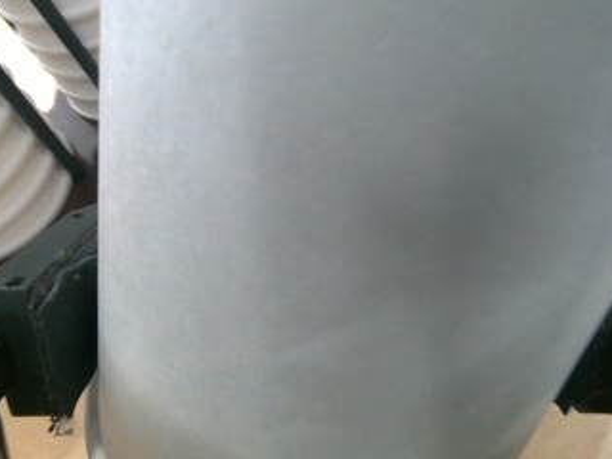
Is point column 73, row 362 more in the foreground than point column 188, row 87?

No.

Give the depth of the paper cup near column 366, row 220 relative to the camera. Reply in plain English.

Around 48 mm.

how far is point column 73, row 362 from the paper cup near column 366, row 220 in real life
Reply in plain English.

approx 60 mm

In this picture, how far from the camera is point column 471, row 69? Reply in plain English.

It's 43 mm away.

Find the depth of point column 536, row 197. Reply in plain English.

49 mm or so.

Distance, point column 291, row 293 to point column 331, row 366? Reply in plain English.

12 mm or so.

